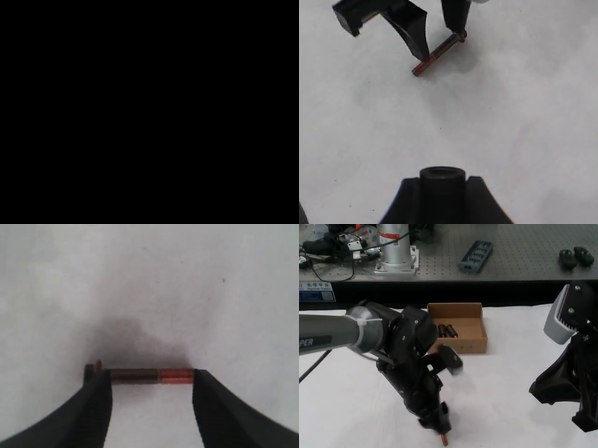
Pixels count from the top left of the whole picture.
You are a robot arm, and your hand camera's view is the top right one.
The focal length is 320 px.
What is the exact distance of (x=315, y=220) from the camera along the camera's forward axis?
31.5cm

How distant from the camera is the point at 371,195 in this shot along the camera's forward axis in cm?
31.8

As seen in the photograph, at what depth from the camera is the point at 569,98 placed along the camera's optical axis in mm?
326

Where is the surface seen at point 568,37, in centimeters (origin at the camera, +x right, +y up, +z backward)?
(12.5, 7.7, -33.7)

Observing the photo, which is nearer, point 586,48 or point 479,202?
point 479,202

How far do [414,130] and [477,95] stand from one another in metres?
0.074

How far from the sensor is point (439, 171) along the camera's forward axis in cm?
12.2

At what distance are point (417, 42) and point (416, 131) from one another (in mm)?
103

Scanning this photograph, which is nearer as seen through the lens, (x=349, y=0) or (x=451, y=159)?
(x=349, y=0)

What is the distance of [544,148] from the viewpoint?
31.9 centimetres

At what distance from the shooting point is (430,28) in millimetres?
346

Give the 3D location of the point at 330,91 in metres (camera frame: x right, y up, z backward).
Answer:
(-0.126, 0.022, -0.338)

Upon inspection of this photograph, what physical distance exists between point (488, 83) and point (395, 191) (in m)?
0.144

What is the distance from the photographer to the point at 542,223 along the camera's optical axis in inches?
12.09

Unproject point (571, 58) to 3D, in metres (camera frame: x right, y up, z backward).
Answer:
(0.126, 0.055, -0.333)

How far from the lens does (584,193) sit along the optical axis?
31.0 centimetres

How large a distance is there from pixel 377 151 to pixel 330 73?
10.0cm

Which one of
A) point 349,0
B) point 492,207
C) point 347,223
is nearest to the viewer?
point 492,207

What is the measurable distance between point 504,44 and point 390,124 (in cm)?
14.6

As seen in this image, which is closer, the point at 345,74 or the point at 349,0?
the point at 349,0

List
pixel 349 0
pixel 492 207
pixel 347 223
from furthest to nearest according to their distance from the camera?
pixel 347 223 > pixel 349 0 > pixel 492 207

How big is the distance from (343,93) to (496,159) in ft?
0.567

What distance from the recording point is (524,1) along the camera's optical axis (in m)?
0.347
